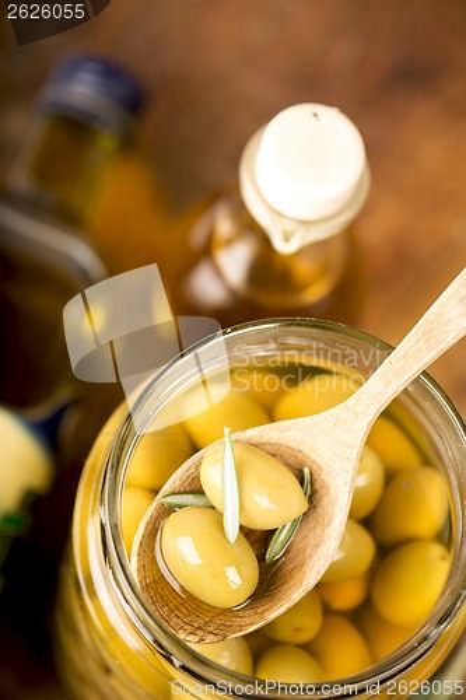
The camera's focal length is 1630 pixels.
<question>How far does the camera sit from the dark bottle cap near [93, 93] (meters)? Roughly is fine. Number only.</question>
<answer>0.51</answer>
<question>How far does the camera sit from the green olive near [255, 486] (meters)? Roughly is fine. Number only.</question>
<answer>0.40</answer>
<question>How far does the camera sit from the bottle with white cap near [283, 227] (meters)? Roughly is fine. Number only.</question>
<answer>0.46</answer>
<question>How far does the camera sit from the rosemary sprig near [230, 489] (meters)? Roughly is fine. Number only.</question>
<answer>0.40</answer>
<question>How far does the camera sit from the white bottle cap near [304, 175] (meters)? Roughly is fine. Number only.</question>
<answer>0.44</answer>
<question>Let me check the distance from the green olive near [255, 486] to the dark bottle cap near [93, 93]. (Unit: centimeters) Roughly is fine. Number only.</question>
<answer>16</answer>
